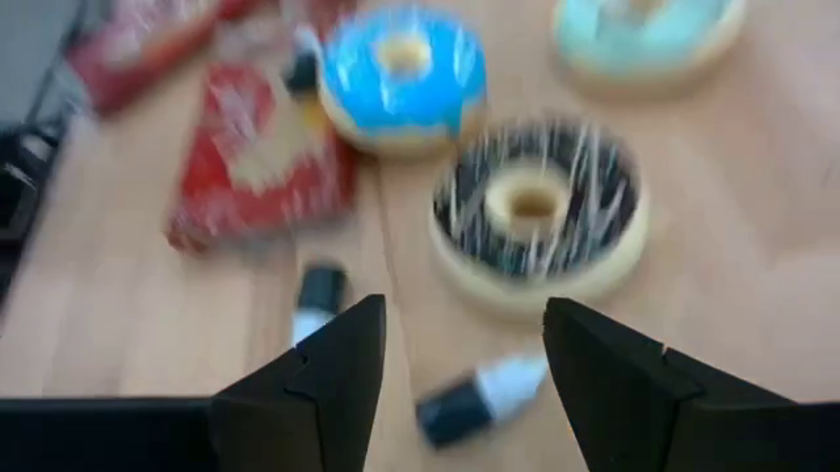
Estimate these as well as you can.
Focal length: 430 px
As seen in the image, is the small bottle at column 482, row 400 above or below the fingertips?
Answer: Below
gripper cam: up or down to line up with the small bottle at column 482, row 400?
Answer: Down
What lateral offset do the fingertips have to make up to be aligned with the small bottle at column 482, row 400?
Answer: Right by 0.4 inches
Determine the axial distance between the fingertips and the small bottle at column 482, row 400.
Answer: Around 0.9 inches
